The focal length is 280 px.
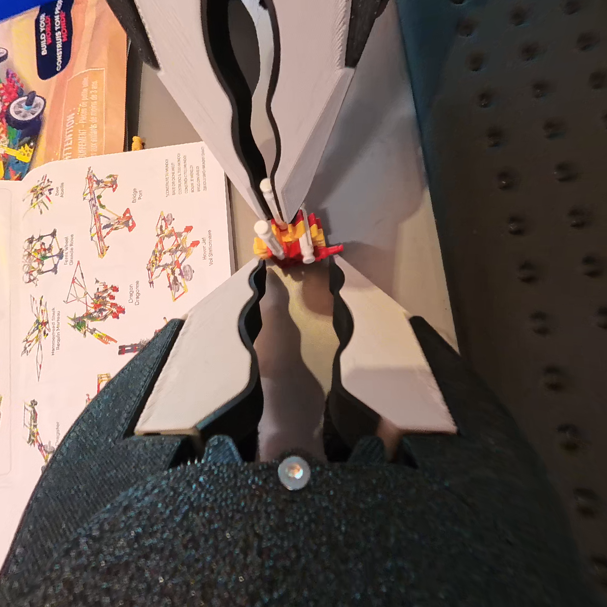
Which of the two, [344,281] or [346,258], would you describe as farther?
[346,258]

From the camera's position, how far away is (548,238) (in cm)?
12.4

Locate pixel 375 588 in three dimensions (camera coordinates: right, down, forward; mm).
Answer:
(10, 39, 41)

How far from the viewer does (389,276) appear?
0.501 feet

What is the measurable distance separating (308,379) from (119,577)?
0.376 feet

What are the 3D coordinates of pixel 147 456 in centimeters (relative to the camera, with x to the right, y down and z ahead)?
(-3.1, 3.1, 5.9)

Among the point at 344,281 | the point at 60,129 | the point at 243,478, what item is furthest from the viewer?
the point at 60,129

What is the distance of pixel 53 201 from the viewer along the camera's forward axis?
0.172m

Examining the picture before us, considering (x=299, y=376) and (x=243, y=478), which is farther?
(x=299, y=376)

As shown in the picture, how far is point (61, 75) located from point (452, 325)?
0.307m

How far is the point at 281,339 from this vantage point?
0.158 m

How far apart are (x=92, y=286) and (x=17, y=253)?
0.207 feet

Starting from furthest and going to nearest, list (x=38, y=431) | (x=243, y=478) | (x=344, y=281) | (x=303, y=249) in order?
(x=38, y=431) > (x=303, y=249) > (x=344, y=281) > (x=243, y=478)

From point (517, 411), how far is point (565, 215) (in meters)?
0.087

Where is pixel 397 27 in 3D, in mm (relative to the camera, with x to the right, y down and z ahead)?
(59, -173, 170)

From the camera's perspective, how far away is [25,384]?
0.167 meters

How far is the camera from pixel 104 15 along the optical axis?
0.187 meters

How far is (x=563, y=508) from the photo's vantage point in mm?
111

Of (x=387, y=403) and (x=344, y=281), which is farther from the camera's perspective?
(x=344, y=281)

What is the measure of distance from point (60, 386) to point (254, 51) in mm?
197

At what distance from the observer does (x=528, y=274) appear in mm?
123

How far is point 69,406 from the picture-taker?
0.156 meters
